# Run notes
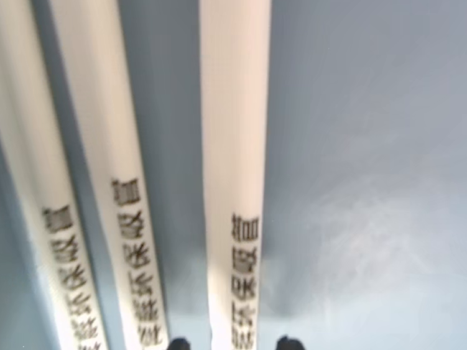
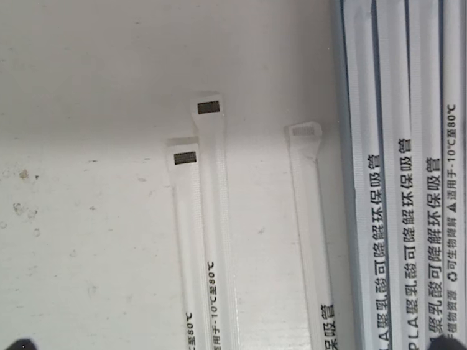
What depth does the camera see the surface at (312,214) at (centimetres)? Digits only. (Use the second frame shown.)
19.9
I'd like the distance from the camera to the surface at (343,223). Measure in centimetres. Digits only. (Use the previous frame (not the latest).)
9.4
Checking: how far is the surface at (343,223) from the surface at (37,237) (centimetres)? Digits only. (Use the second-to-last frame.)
7.2
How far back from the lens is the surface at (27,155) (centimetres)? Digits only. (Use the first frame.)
9.2
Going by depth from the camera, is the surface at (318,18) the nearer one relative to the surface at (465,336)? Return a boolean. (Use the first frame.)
True
